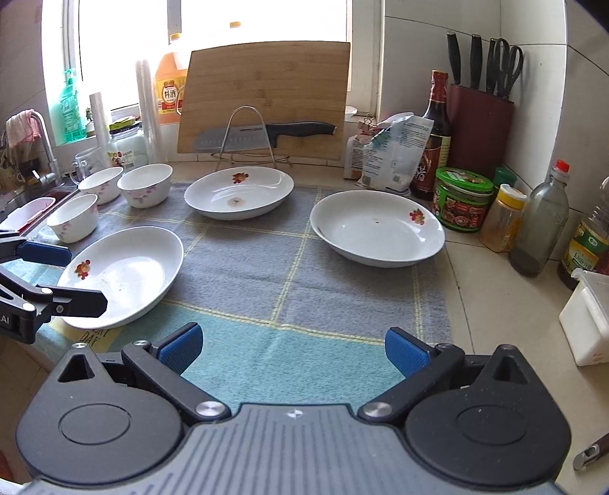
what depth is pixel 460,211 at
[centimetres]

38.6 cm

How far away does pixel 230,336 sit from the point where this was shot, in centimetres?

26.2 cm

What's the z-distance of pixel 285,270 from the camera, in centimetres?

33.6 cm

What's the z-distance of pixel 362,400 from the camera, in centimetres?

20.9 cm

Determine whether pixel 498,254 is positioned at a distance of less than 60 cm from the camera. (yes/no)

yes

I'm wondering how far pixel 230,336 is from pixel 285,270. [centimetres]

10.8 cm

